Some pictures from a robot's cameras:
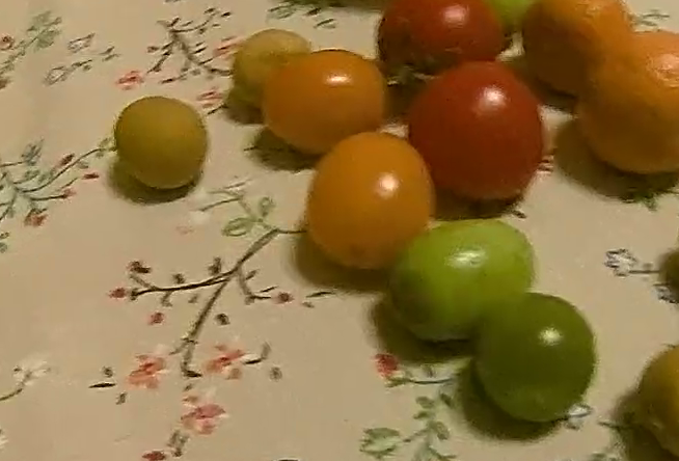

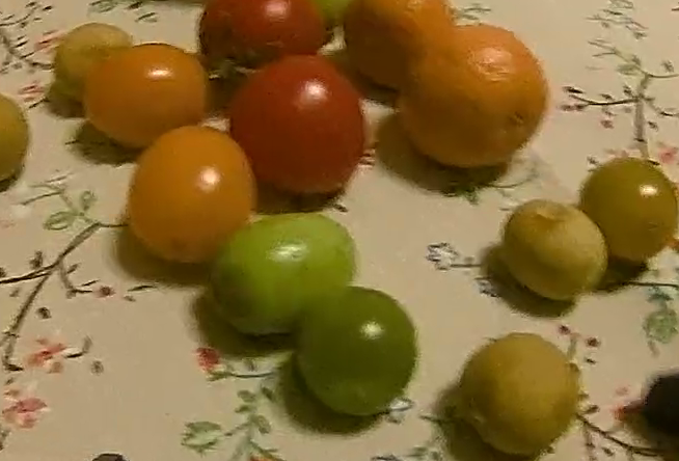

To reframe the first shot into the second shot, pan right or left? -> right
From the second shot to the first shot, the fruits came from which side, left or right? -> left
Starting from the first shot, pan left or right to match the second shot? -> right
